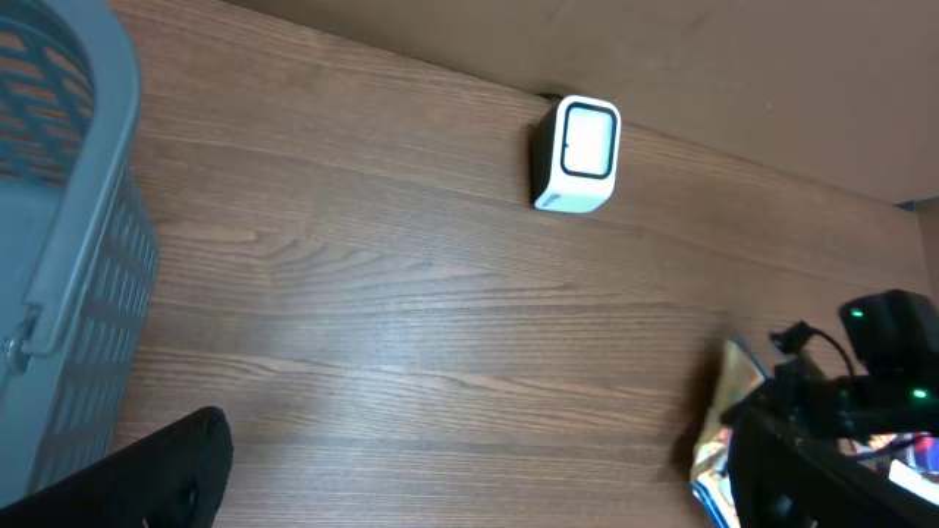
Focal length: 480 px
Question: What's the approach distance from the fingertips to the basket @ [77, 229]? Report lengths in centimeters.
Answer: 11.0 centimeters

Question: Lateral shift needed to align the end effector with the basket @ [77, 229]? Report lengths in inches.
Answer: Left 6.4 inches

